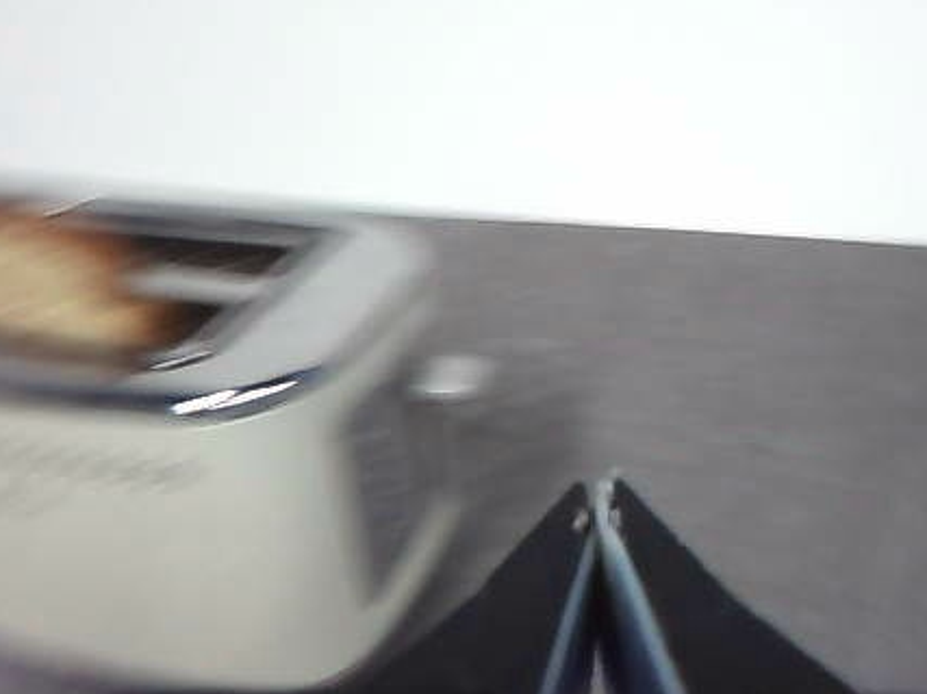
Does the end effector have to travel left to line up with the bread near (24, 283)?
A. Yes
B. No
A
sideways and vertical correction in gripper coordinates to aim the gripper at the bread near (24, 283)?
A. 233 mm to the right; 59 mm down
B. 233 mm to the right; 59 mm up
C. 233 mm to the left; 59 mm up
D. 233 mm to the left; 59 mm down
D
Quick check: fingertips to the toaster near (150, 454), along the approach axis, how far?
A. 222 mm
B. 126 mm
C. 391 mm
A
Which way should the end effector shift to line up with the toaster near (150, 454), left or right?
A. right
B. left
B
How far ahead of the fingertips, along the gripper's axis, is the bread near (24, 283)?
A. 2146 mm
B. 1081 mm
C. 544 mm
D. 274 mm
D
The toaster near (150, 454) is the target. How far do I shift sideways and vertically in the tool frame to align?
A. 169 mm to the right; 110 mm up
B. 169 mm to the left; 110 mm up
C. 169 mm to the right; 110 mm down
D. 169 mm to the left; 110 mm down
D
